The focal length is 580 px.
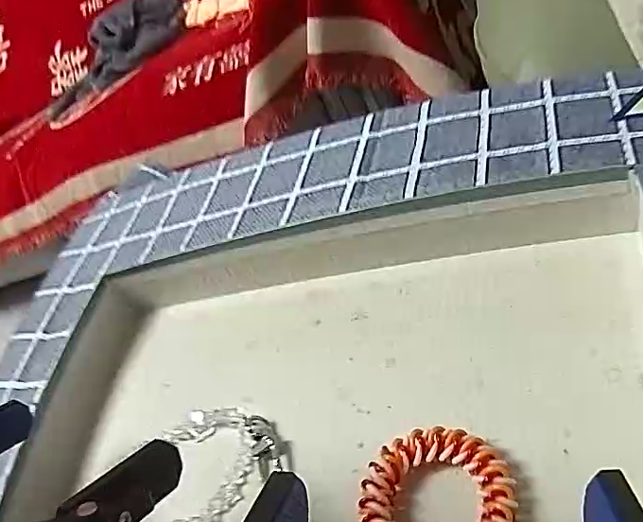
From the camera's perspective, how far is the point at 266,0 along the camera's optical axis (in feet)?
2.714

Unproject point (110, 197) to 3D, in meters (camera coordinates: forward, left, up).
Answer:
(0.498, 0.191, 0.060)

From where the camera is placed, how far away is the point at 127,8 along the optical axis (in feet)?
4.259

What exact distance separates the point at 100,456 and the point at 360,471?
0.148 metres

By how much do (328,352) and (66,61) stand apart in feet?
5.754

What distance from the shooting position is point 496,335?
21.9cm

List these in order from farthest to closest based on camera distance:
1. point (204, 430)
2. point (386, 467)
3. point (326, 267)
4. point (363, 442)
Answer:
point (326, 267)
point (204, 430)
point (363, 442)
point (386, 467)

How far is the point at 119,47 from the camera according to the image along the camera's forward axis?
1277 mm

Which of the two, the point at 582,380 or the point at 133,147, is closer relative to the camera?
the point at 582,380

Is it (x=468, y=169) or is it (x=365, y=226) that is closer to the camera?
(x=365, y=226)

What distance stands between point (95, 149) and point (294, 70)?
523 millimetres

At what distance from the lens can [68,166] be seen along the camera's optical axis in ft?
3.975

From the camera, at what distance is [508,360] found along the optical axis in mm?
208

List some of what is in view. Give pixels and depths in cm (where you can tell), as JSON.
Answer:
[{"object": "orange-and-white coiled ring", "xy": [441, 508]}, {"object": "cream tray", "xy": [365, 269], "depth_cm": 27.8}]

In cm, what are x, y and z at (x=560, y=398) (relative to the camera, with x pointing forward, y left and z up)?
(18.7, -8.3, -4.8)

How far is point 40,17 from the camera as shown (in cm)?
161.7

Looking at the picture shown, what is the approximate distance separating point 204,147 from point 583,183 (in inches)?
35.59

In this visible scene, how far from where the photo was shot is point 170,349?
30.4 cm
